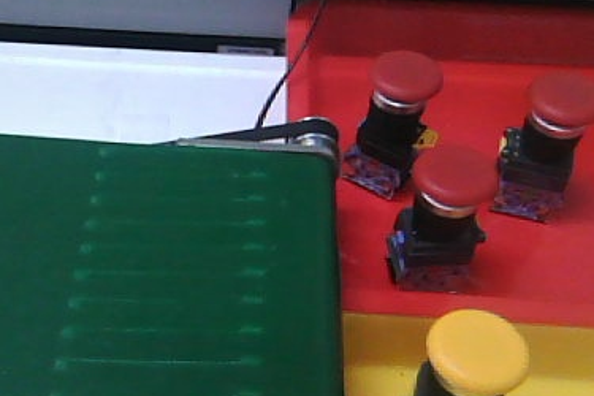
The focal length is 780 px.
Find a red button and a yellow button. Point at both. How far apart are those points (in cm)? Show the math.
Red button: at (406, 75), depth ≈ 40.2 cm
Yellow button: at (477, 352), depth ≈ 29.9 cm
Difference in the image plane ≈ 13.3 cm
Depth difference = 40.2 - 29.9 = 10.3 cm
Total distance = sqrt(difference in the image plane^2 + depth difference^2) = sqrt(13.3^2 + 10.3^2) = 16.8 cm
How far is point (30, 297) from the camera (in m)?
0.325
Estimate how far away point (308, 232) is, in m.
0.348
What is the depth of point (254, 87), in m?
0.518
